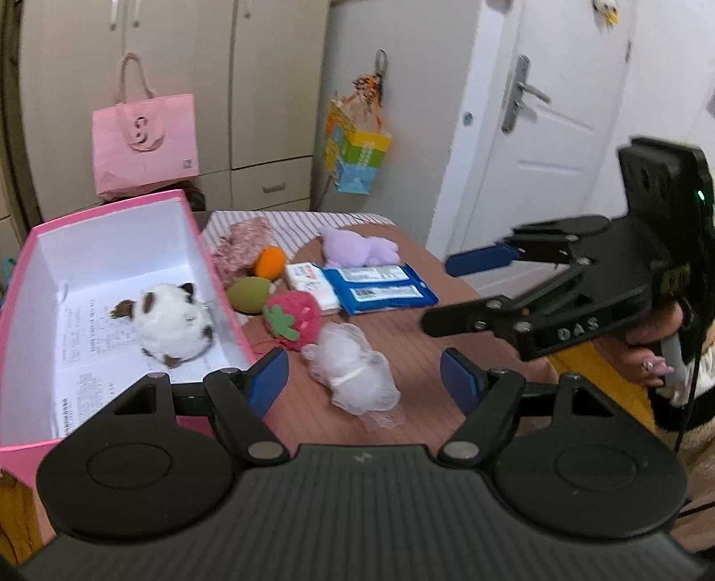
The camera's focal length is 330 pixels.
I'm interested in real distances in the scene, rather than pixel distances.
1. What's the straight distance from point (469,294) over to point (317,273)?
21.5 centimetres
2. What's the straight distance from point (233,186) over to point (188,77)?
43.7 centimetres
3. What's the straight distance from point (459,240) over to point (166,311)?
83.5 centimetres
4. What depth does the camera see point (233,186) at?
110.8 centimetres
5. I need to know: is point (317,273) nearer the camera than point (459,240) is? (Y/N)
Y
